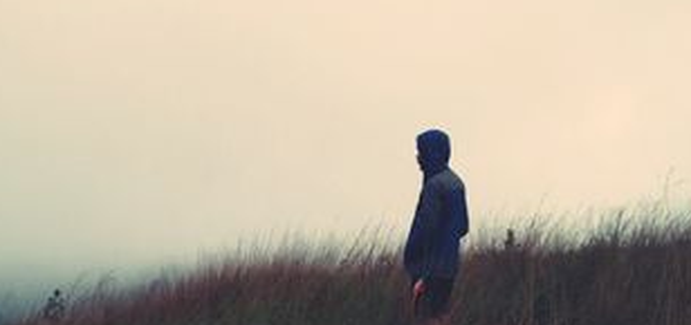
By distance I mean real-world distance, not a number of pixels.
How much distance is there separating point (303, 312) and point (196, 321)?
0.97m

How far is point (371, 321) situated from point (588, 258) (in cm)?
148

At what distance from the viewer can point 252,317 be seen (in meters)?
5.44

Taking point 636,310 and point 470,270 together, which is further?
point 470,270

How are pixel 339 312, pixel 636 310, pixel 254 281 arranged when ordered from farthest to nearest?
1. pixel 254 281
2. pixel 339 312
3. pixel 636 310

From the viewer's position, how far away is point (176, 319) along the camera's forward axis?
19.5 ft

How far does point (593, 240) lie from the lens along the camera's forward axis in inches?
244

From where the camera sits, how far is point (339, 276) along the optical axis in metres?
5.96

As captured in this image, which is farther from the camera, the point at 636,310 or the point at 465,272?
the point at 465,272

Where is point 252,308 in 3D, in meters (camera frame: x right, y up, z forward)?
(-0.60, -0.94, 5.57)

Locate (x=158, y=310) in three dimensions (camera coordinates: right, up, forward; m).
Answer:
(-1.36, -1.07, 6.19)

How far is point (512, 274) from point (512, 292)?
440 mm

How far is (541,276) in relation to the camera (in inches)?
206

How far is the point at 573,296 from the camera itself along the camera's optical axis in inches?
190

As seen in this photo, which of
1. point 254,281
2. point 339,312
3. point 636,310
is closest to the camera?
point 636,310

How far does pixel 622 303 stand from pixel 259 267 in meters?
3.22

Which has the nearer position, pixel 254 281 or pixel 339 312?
pixel 339 312

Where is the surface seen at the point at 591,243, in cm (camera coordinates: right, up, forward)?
(167, -56, 616)

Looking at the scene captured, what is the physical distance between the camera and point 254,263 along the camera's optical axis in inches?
278

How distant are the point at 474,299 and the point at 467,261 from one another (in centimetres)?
123

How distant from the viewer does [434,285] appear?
16.7 ft

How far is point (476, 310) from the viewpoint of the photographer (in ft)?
15.9

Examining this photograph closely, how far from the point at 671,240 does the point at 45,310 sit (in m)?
4.23
